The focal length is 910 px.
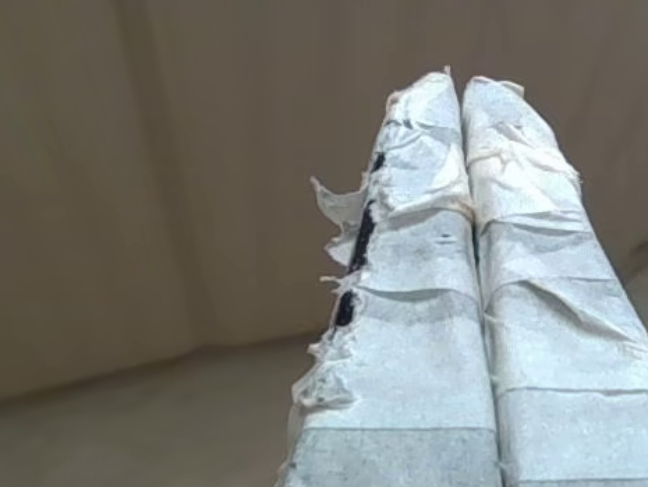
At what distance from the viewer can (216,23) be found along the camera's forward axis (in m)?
0.486

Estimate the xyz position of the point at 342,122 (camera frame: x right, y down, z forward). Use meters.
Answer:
(0.013, -0.081, 0.599)

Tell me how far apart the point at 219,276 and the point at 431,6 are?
1.049 feet

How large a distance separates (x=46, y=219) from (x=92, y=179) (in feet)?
0.176

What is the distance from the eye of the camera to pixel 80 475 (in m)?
0.860

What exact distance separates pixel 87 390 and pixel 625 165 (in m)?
0.545

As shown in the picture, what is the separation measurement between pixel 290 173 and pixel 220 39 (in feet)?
0.517

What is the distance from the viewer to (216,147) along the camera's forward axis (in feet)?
1.934

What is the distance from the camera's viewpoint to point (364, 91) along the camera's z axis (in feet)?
1.889

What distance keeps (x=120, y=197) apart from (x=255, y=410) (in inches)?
13.62

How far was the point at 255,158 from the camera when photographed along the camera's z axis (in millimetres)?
611

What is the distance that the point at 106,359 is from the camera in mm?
829

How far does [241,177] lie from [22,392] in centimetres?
39.5

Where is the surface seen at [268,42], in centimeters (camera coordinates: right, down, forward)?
(-3.1, -11.5, 51.2)

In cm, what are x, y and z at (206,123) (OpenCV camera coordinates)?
(-7.2, -7.5, 56.6)

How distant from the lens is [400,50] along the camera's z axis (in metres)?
0.547

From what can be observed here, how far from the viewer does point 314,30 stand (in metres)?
0.511

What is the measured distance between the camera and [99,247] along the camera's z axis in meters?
0.663
